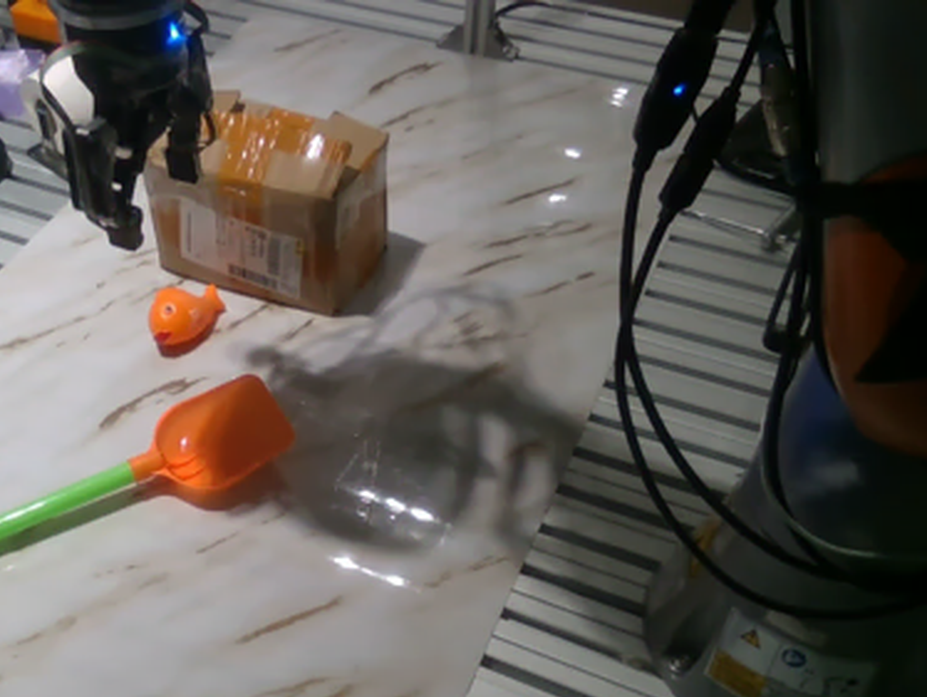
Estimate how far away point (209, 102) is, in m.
0.837
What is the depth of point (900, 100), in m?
0.461
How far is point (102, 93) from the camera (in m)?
0.732
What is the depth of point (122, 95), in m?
0.731
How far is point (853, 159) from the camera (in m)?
0.483
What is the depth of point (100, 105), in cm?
74.1
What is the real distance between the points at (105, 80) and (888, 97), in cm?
45.7
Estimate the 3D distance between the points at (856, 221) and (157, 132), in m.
0.468
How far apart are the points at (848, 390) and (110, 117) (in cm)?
47.4
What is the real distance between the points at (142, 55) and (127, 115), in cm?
4.8
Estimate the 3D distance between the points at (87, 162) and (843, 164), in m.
0.451
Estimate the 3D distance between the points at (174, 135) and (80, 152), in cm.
12.5
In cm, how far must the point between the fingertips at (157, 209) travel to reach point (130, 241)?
4.9
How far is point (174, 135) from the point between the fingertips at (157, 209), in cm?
5.6
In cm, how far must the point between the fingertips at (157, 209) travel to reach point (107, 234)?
5.7
